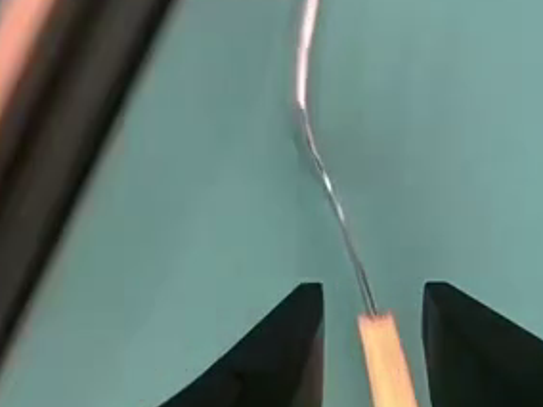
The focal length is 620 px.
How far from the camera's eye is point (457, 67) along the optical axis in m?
0.152

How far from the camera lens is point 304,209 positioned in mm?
155

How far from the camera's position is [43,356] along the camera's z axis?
0.158 meters

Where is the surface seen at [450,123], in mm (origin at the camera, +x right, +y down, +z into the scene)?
(45, -20, 153)

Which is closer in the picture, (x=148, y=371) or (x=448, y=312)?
(x=448, y=312)

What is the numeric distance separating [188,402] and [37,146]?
9.4 cm

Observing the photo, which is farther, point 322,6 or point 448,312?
point 322,6

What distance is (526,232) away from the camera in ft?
0.505

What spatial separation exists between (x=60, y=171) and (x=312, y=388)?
89 mm

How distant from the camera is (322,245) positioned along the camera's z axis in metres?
0.155

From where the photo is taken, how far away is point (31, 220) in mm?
144

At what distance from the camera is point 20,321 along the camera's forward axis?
0.157m

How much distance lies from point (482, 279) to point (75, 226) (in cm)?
10.3

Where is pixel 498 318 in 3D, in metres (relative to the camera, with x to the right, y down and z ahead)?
(0.033, 0.017, 0.088)

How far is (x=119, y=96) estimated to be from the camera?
0.492 ft

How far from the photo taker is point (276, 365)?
0.073 metres

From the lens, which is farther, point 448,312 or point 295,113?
point 295,113

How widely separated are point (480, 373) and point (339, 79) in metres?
0.093

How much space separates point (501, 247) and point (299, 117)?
61mm

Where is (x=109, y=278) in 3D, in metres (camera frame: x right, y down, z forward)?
(-0.040, 0.018, 0.156)

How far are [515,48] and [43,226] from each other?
0.401ft
